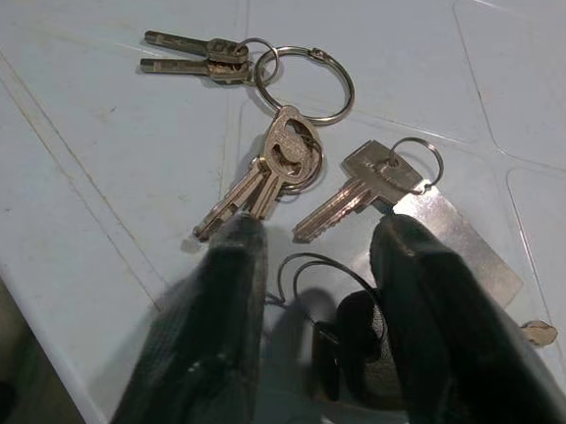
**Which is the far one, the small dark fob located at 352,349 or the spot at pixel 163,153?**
I think the spot at pixel 163,153.

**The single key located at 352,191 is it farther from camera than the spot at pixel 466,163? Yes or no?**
no

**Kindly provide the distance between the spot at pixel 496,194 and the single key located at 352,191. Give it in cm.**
Roughly 6.3 centimeters.

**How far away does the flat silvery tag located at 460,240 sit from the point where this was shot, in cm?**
13.8 centimeters from the camera.

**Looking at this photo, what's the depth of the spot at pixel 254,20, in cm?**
17.4 centimeters from the camera.

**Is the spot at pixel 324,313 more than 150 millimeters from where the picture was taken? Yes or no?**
no

